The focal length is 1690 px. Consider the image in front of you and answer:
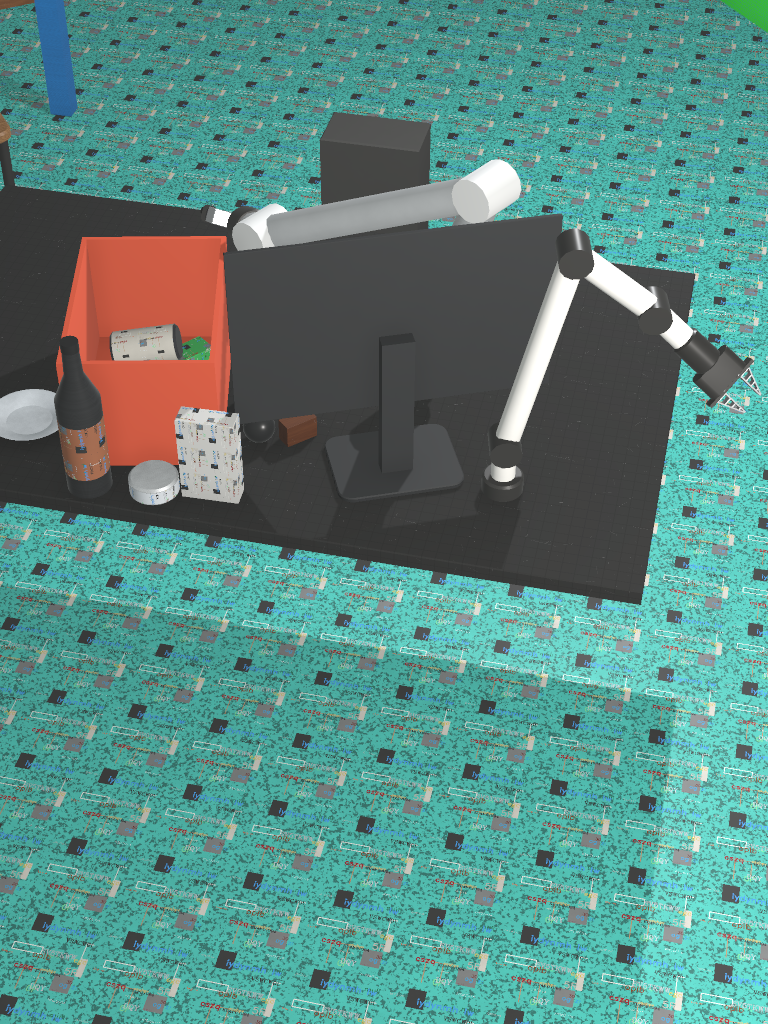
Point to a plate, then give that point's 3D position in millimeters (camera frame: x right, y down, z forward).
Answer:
(28,415), at (-635, -172, 3020)

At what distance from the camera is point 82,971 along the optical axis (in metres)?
3.042

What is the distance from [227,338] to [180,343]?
0.287ft

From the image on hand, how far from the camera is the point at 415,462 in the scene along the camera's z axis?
9.573 ft

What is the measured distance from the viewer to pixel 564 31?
18.975 feet

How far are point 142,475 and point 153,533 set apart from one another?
106.4 centimetres

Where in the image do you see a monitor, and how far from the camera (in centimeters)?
(386, 337), 273.2 centimeters

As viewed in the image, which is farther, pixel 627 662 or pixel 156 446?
pixel 627 662

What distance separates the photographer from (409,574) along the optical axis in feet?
12.484

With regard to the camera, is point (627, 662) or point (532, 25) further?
point (532, 25)

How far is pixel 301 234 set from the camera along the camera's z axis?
9.797 feet

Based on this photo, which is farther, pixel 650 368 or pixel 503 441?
pixel 650 368

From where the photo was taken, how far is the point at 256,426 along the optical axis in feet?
9.620

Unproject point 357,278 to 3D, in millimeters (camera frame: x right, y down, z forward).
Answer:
(-42, -366, 2650)

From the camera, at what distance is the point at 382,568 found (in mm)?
3819

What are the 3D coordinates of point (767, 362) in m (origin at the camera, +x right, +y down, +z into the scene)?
(0.997, -0.389, 4.396)

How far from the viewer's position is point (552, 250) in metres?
2.695

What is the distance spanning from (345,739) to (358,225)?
3.589 ft

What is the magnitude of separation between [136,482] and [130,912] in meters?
0.848
